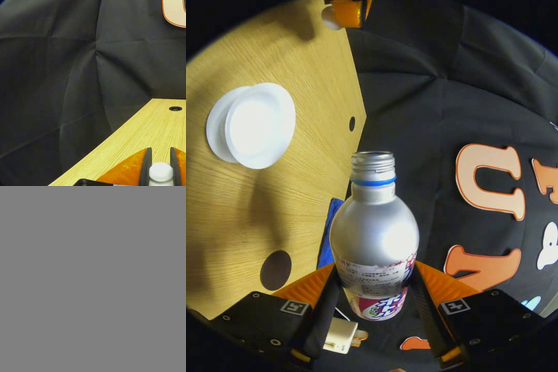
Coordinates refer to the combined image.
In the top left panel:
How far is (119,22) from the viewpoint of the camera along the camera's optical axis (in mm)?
575

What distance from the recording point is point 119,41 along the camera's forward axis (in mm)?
600

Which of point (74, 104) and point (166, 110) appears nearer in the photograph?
point (166, 110)

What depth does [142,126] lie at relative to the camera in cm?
34.8

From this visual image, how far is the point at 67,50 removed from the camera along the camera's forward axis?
0.519 m

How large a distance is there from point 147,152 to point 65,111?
0.457m

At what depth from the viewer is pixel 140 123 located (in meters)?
0.377

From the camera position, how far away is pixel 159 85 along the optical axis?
575 mm

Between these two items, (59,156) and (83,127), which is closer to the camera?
(59,156)

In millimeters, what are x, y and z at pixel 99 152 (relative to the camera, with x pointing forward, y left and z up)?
(253, -2, -138)

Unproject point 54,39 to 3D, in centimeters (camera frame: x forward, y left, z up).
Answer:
(46.6, 17.4, 22.1)

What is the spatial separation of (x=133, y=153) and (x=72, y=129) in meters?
0.375

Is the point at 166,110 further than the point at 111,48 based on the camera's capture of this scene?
No

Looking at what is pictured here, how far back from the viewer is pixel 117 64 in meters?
0.633

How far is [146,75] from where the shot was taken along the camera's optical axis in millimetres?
589

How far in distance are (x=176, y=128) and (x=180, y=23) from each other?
0.516m

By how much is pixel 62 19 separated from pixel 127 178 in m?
0.585
